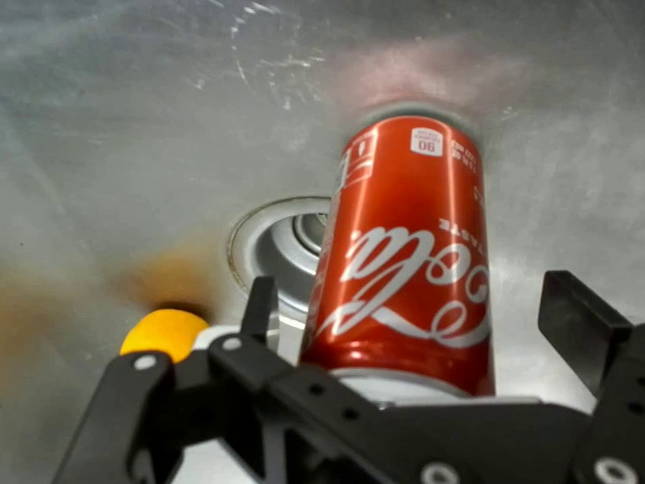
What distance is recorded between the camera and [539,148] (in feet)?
0.611

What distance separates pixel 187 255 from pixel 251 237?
0.131 feet

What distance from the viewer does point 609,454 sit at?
7.2cm

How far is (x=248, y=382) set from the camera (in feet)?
0.326

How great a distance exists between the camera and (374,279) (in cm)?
13.7

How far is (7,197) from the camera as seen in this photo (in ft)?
0.784

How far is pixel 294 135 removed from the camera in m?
0.198

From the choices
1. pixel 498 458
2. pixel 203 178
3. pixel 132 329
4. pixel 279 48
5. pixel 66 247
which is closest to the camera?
pixel 498 458

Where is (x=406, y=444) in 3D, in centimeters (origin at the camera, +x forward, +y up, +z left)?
(7.6, -3.1, -1.3)

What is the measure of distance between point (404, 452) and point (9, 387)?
0.907 feet

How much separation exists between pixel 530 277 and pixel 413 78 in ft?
0.400

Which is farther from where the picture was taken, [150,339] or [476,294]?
[150,339]

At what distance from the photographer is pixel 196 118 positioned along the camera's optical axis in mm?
198

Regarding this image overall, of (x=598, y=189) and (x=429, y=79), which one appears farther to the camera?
(x=598, y=189)

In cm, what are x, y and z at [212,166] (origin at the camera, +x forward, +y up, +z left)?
(21.7, 3.4, 4.9)

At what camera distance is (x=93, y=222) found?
0.254 metres

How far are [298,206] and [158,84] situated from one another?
82 millimetres
